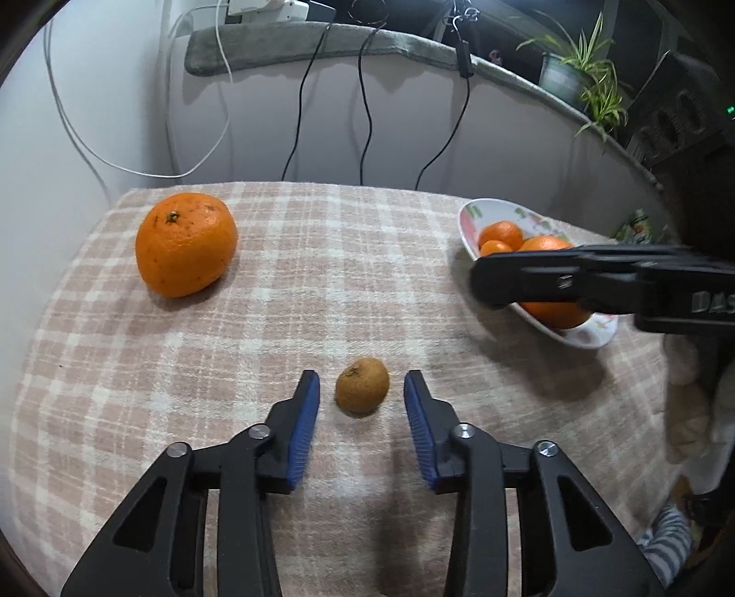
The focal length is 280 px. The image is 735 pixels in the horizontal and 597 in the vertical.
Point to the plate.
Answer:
(468, 215)

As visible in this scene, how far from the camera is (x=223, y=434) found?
0.115 metres

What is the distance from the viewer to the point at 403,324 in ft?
0.584

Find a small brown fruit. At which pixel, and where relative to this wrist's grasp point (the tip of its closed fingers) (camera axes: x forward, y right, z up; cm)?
(362, 387), offset (-0.6, 0.0, -0.2)

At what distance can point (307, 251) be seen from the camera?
204mm

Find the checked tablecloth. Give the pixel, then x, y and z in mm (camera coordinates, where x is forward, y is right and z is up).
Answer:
(321,285), at (186, -27, 13)

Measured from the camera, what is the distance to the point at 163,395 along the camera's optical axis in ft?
0.386

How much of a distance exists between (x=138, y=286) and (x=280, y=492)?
17.9cm

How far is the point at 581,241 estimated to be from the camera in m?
0.332

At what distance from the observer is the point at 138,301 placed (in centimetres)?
15.0

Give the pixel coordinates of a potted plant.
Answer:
(584, 77)

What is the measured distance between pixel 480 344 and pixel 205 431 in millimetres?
173

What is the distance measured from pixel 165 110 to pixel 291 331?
1.435 ft

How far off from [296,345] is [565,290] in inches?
5.33

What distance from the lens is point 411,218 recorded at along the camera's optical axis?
26.0 cm

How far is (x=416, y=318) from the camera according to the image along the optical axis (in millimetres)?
183

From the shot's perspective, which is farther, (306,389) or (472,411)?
(472,411)

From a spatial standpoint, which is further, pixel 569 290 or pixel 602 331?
pixel 602 331

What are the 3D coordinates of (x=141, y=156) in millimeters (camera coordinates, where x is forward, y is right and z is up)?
(265, -311, 210)

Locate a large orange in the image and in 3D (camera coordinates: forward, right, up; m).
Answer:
(185, 243), at (0.134, -0.099, 0.035)

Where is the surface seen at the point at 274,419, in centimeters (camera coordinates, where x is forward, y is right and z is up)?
(8.6, -2.9, -3.8)

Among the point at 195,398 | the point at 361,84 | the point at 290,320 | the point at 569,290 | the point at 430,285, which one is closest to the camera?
the point at 569,290
